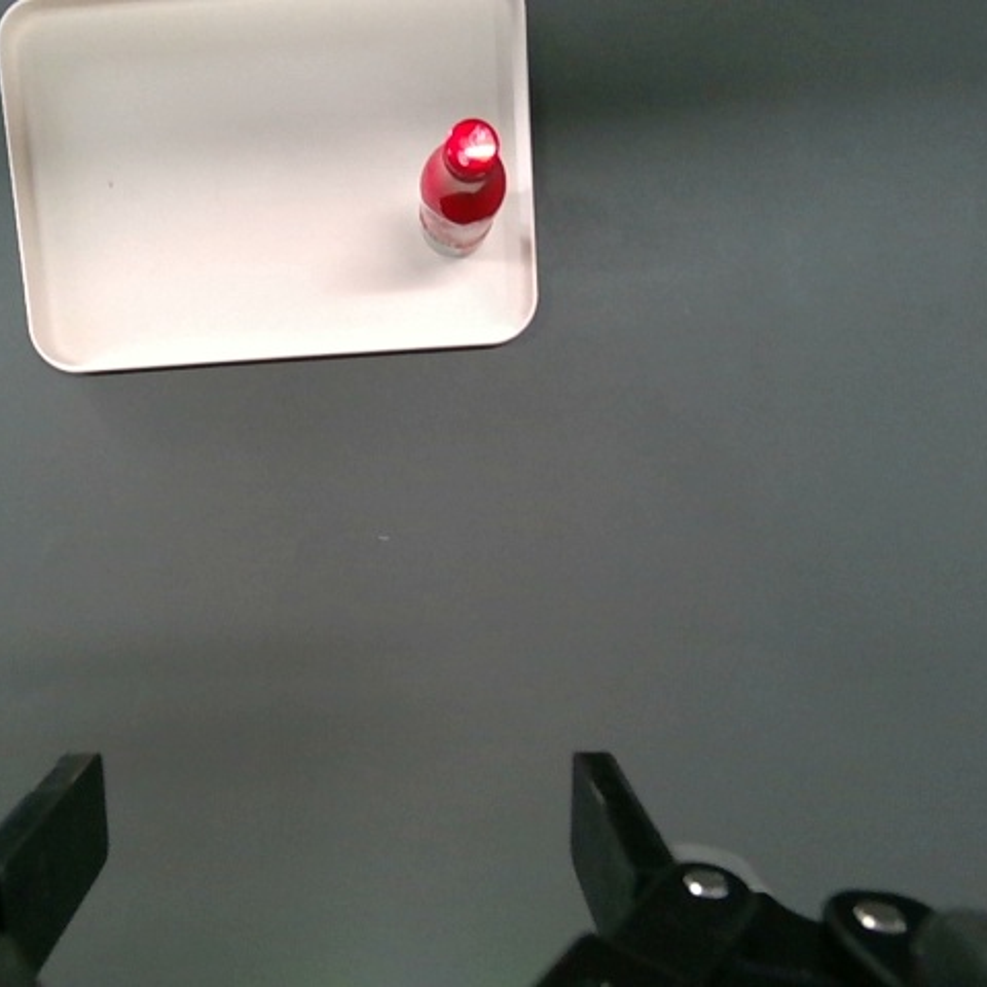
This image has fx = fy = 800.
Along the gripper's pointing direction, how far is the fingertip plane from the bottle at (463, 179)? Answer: 290 millimetres
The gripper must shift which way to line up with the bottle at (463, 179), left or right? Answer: Right
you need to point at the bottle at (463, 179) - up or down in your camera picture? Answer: Up
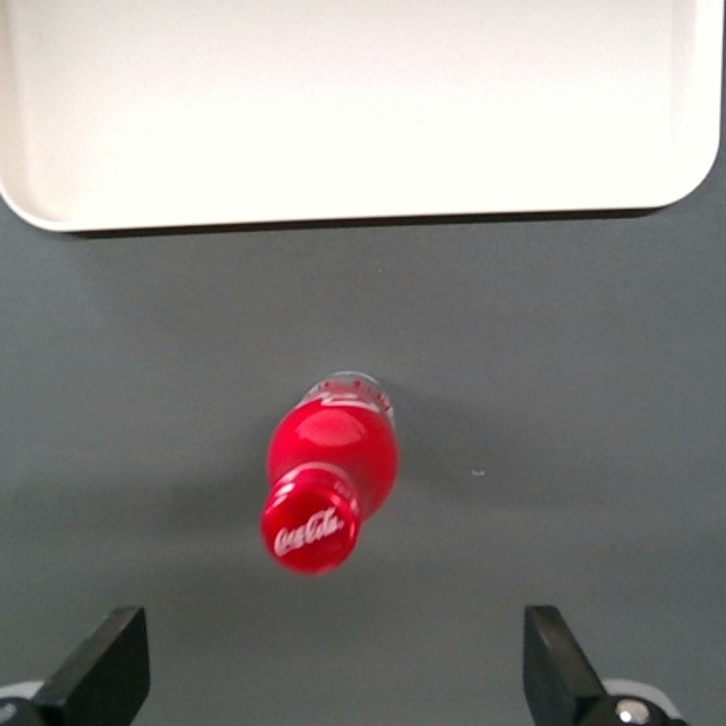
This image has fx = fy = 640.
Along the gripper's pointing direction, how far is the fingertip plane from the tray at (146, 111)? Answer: 207 millimetres
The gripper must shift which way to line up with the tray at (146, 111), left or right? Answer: Left
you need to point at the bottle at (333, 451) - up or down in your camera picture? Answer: Up
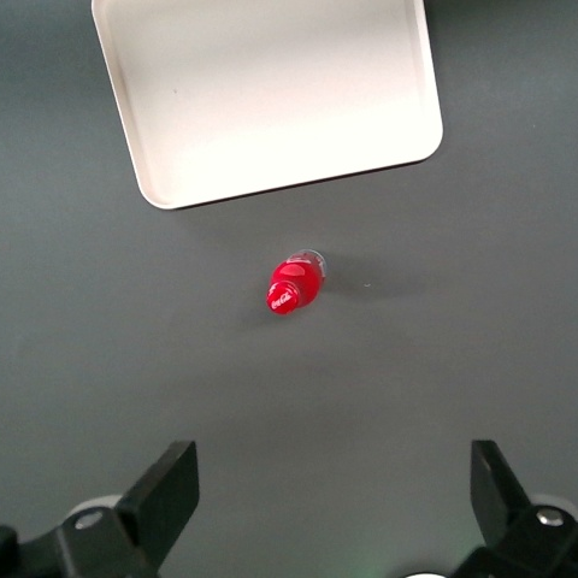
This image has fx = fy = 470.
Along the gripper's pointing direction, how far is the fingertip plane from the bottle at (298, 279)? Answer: 311 millimetres
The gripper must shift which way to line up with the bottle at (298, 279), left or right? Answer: Left
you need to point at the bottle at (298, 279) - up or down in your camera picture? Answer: Up
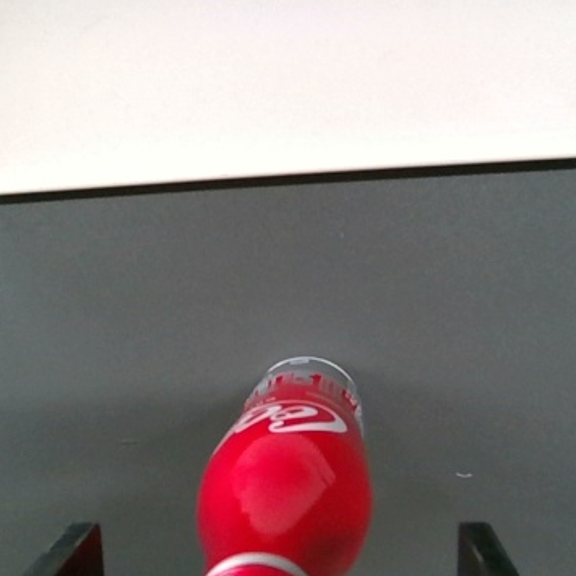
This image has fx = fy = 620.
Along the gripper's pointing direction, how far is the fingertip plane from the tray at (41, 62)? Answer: 141 millimetres
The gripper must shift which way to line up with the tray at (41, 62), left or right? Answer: Left
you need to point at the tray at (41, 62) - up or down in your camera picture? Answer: Up
